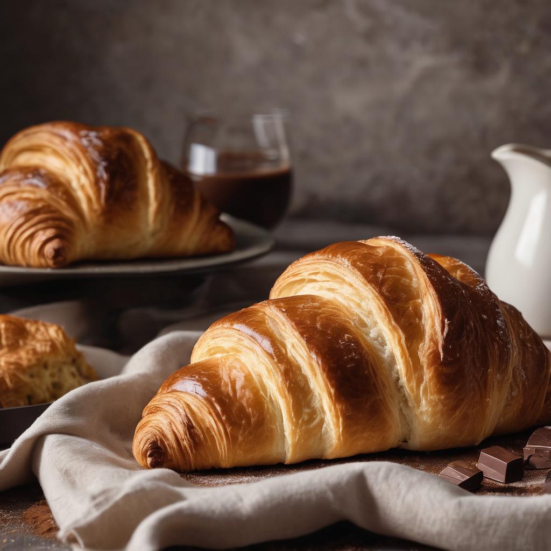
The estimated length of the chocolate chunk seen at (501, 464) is 0.02 metres.
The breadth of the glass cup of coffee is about 0.08 metres.
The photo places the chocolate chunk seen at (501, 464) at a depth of 0.53 metres.
